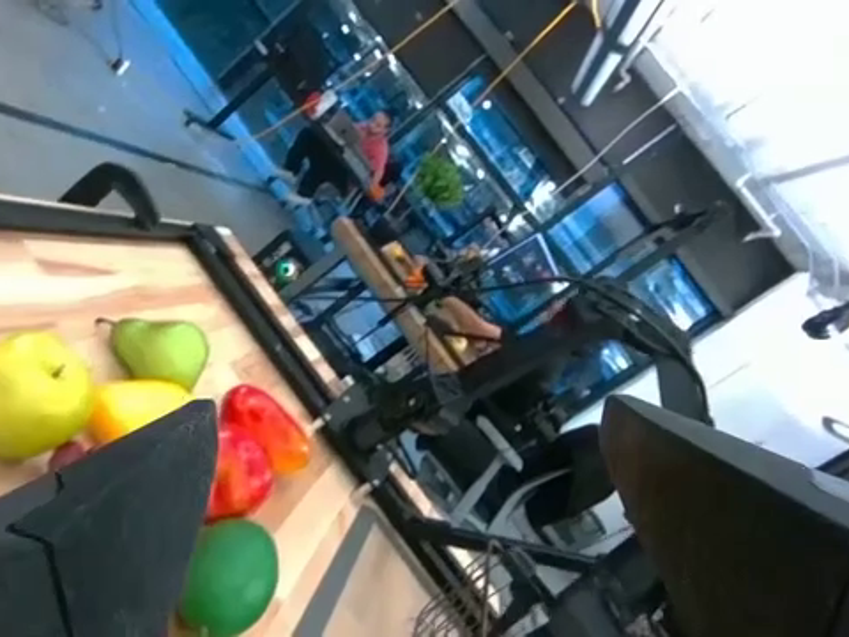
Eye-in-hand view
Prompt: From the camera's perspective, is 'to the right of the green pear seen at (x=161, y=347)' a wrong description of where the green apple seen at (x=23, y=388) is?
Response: yes

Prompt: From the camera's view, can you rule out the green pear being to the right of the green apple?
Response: no

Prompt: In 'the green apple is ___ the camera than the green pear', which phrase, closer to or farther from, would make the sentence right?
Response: closer to

